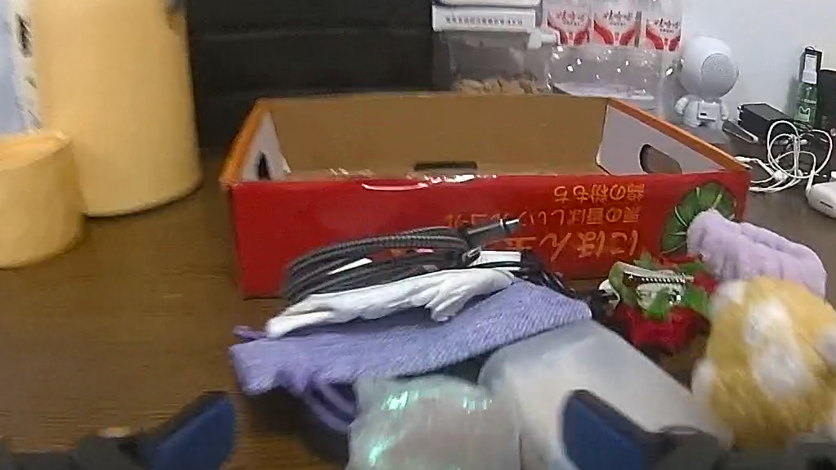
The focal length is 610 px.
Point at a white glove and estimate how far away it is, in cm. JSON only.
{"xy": [396, 299], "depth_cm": 24.5}
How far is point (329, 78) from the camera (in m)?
0.595
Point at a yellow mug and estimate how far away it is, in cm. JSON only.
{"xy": [11, 209], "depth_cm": 36.6}
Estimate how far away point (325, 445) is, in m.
0.240
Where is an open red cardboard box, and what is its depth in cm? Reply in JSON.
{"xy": [377, 202], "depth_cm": 33.4}
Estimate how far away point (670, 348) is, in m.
0.290
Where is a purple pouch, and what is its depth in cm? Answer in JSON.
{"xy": [404, 341], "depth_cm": 23.7}
